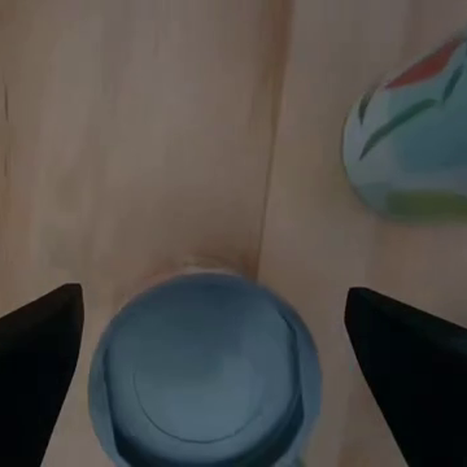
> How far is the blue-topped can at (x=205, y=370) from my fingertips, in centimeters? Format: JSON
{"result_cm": 1.6}
